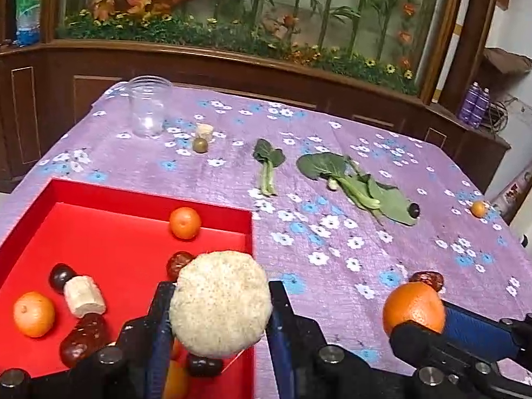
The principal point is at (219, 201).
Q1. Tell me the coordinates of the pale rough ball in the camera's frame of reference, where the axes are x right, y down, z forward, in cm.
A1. [0.0, 2.9, 9.5]

